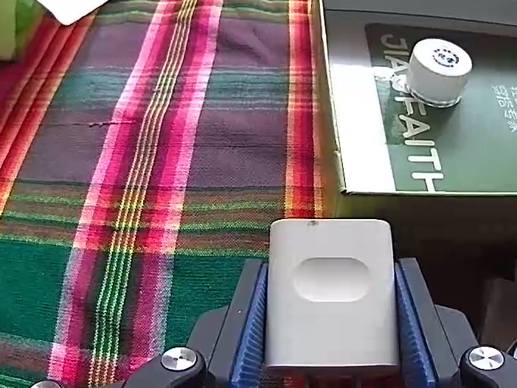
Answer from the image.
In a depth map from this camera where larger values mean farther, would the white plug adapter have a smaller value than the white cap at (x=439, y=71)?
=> yes
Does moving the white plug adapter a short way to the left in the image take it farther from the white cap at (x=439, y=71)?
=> yes
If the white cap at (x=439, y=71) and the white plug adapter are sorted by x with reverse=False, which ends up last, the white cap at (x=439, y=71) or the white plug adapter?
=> the white cap
